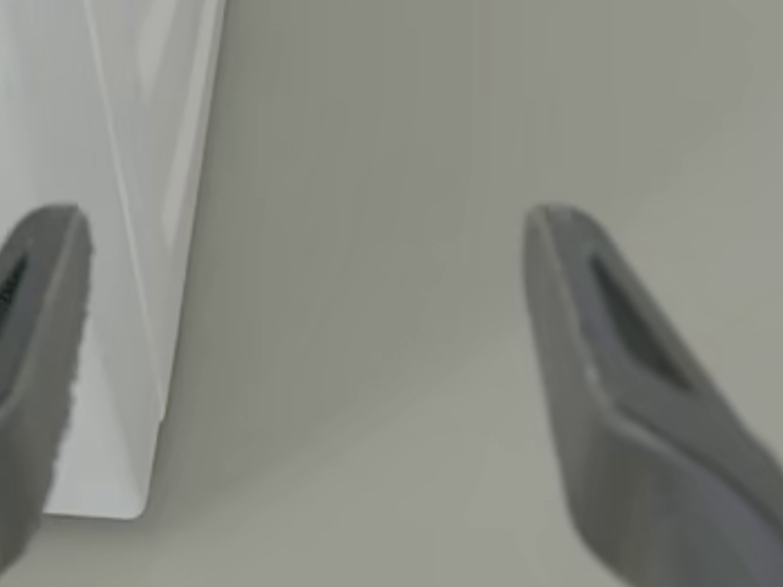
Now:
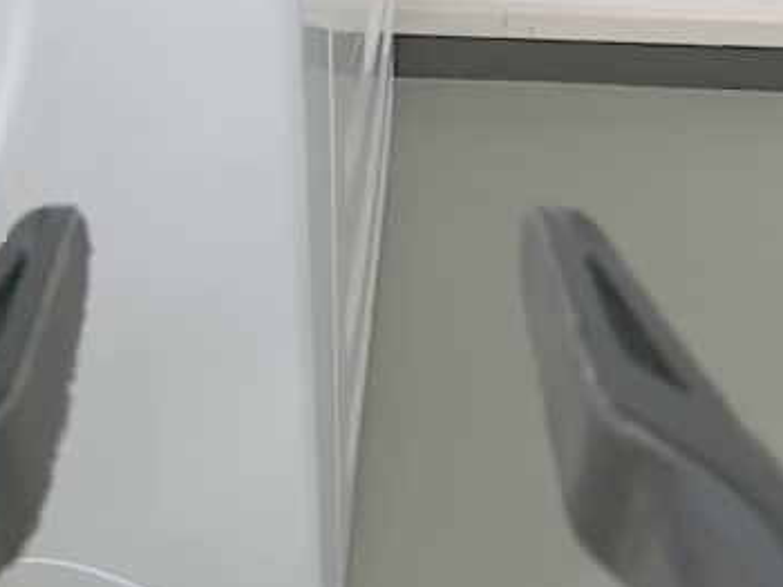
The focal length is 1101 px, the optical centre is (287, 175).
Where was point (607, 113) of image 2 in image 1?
out of view
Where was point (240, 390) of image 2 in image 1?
out of view
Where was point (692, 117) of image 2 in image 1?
out of view
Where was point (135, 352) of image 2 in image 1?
out of view
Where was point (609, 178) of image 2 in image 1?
out of view
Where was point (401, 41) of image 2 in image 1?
out of view
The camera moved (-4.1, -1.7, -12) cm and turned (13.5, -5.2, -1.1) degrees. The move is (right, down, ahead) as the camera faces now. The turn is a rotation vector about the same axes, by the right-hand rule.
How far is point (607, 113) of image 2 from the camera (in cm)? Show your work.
Same point in image 1: out of view, so can't triangulate
Depth ≈ 94.2 cm
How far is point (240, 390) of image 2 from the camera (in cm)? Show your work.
Same point in image 1: out of view, so can't triangulate
Depth ≈ 38.4 cm
